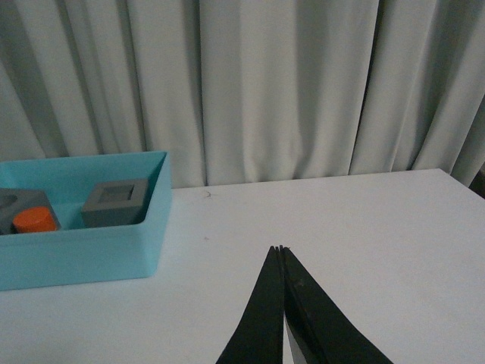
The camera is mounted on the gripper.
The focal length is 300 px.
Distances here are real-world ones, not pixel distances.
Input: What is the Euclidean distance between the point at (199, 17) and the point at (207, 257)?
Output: 0.397 m
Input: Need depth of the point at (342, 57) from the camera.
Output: 0.540 m
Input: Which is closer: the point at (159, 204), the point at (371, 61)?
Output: the point at (159, 204)
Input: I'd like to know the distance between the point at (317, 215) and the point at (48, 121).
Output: 0.546 m
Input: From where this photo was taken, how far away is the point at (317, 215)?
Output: 0.574 m
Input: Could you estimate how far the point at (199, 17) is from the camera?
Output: 0.501 m
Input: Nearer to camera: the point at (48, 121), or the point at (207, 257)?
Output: the point at (207, 257)
